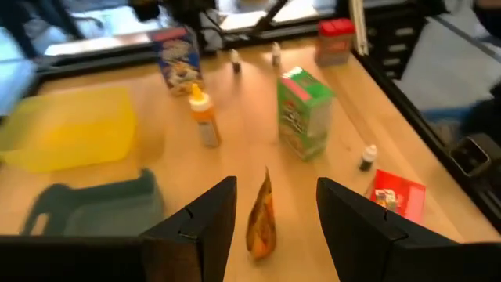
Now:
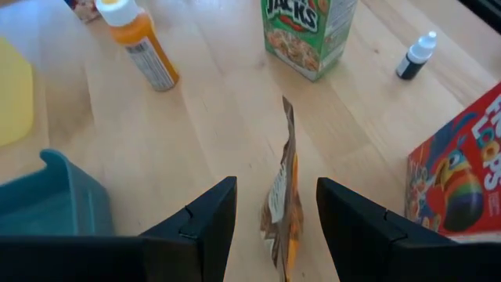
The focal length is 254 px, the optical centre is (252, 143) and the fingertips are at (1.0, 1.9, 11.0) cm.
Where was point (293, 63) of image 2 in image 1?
[293, 147]
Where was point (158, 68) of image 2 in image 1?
[211, 136]
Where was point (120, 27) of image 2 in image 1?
[198, 112]
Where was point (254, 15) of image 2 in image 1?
[273, 115]
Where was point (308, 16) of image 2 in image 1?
[299, 125]
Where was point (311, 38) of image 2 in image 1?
[300, 136]
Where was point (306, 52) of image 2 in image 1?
[299, 143]
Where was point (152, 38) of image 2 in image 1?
[212, 119]
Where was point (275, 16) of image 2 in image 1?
[283, 118]
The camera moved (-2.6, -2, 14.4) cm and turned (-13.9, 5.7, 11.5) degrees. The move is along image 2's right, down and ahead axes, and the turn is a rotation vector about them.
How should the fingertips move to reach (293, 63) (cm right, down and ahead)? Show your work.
In image 1: (293, 147)
Lens distortion: small
Corrected for the turn = (293, 147) rotated by (13.9, -5.7, -11.5) degrees = (262, 79)
Disparity in x = 262 - 293 = -31 px
Pixels from centre = 262 - 252 = 10 px
Depth = (focal length * move right - pixels from centre * move ahead) / disparity = (254 * (-2.6) - 10 * 14.4) / (-31) = (-660.4 - 144) / (-31) = -804.4 / (-31) = 25.9 cm
Right of the camera = (x - centre x) * depth / focal length = (293 - 252) * 25.9 / 254 = 4.2 cm
Down from the camera = (y - centre y) * depth / focal length = (63 - 143) * 25.9 / 254 = -8.2 cm
Offset = (right, down, depth) - fingertips = (4.2, -8.2, 25.9) - (1.0, 1.9, 11.0) = (3.2, -10.1, 14.9) cm
Between the fingers? no
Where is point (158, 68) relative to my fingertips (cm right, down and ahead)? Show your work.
In image 1: (211, 136)
Lens distortion: small, but the parallax is too slight for a reliable depth
Depth by eye: about 24.1 cm
Right of the camera = (x - centre x) * depth / focal length = (158 - 252) * 24.1 / 254 = -8.9 cm
Down from the camera = (y - centre y) * depth / focal length = (68 - 143) * 24.1 / 254 = -7.1 cm
Offset = (right, down, depth) - fingertips = (-8.9, -7.1, 24.1) - (1.0, 1.9, 11.0) = (-9.9, -9.0, 13.1) cm
Between the fingers? no
